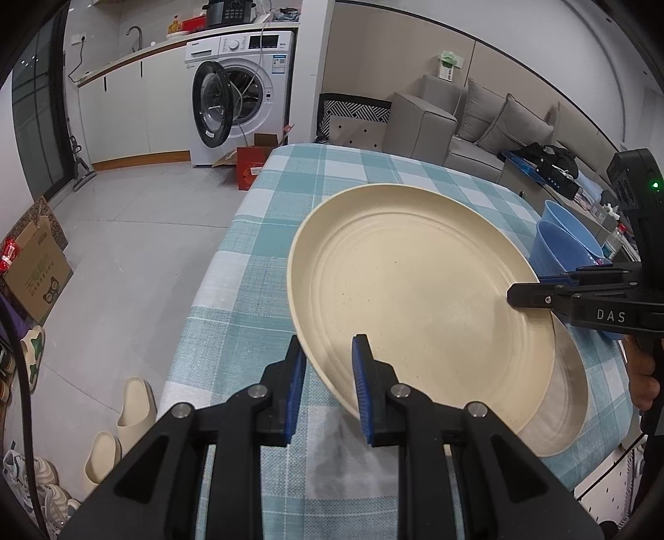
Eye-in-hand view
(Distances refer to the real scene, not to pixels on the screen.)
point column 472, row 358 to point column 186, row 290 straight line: 33 in
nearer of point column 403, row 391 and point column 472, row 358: Point column 403, row 391
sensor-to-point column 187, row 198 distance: 43 in
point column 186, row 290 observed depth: 29 in
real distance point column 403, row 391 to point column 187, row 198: 52 in
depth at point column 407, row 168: 19 in
